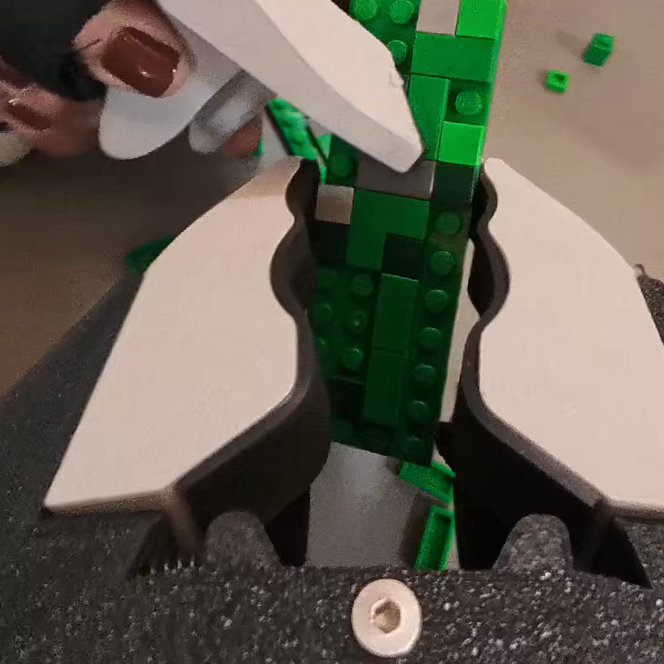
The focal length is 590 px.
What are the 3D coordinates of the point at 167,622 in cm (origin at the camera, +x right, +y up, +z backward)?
(-1.3, -2.3, -5.6)

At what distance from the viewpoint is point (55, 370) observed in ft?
0.271

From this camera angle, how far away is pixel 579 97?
0.684 ft

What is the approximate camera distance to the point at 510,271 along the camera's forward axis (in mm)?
91

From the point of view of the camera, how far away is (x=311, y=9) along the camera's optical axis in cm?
9.6

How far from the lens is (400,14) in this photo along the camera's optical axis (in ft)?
0.342

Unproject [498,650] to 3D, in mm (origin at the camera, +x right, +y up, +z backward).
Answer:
(14, -25, -53)

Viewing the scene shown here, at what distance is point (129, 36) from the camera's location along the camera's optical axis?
107 millimetres

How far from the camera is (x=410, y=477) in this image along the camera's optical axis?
167mm

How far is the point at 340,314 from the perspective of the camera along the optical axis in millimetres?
126

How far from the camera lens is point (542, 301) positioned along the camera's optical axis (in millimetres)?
86
